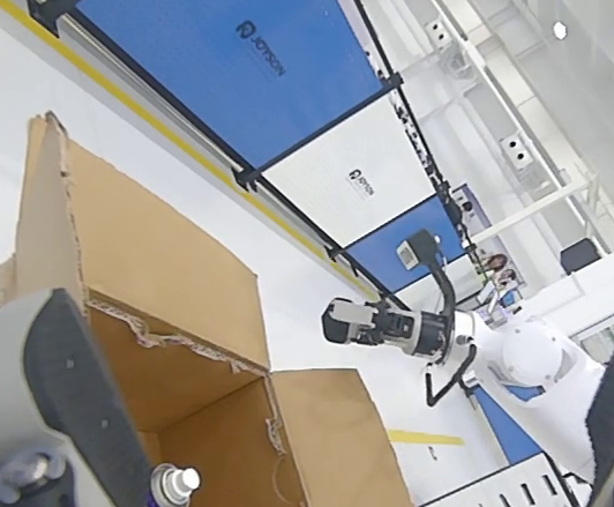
(1) Is the camera closer to the box at (143, 343) than to pixel (388, 479)? Return a boolean.
Solution: true
(2) I need the actual distance from pixel (201, 81) to the box at (143, 343), not the on-screen one. A rough figure will do. Answer in a sentence.
Solution: The distance from pixel (201, 81) to the box at (143, 343) is 2.5 metres.
(3) Which is the more distant of pixel (233, 481) and pixel (254, 13)? Answer in a sentence.
Solution: Checking pixel (233, 481) against pixel (254, 13), the farther from the camera turns out to be pixel (254, 13).
(4) Which one is farther, camera-wise: pixel (201, 81) or pixel (376, 116)? Answer in a sentence.
Solution: Of pixel (201, 81) and pixel (376, 116), the more distant from the viewpoint is pixel (376, 116).
